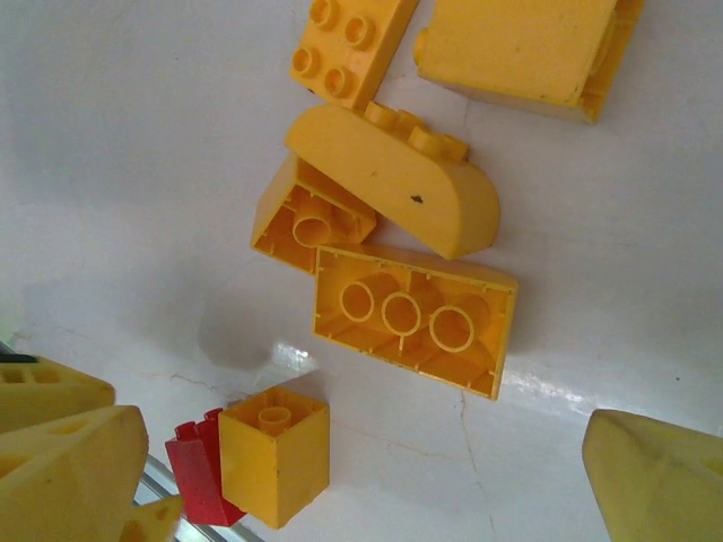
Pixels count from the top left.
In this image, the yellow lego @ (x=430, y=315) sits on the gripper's right.
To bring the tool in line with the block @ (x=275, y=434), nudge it left.
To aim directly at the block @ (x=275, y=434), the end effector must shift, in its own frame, down.
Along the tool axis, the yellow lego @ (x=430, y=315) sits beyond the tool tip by 0.04 meters.
